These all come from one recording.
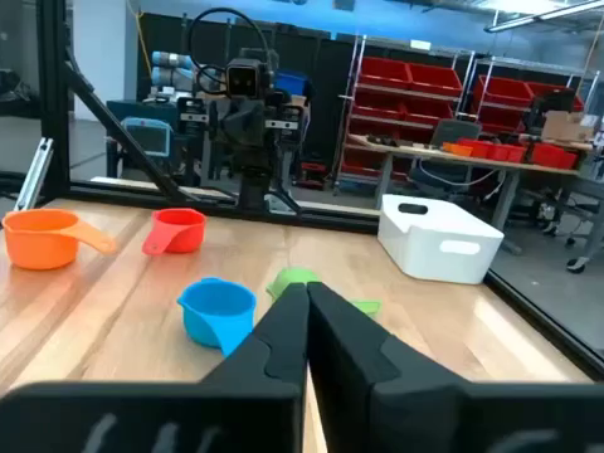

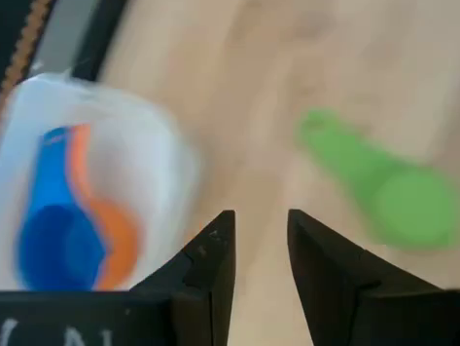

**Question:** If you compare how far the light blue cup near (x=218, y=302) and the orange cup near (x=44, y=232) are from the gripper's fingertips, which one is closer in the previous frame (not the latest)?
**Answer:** the light blue cup

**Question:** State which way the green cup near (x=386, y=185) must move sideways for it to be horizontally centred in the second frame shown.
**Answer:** left

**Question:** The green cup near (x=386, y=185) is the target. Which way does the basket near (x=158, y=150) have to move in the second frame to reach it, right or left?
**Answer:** right

